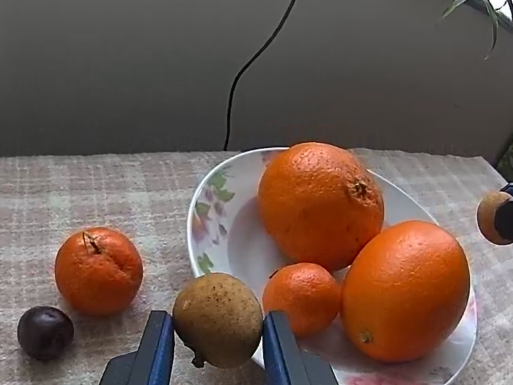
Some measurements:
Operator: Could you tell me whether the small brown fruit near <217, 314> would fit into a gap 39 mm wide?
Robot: yes
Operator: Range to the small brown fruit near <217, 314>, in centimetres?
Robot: 11.3 cm
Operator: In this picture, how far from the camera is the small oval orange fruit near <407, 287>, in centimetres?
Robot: 16.2 cm
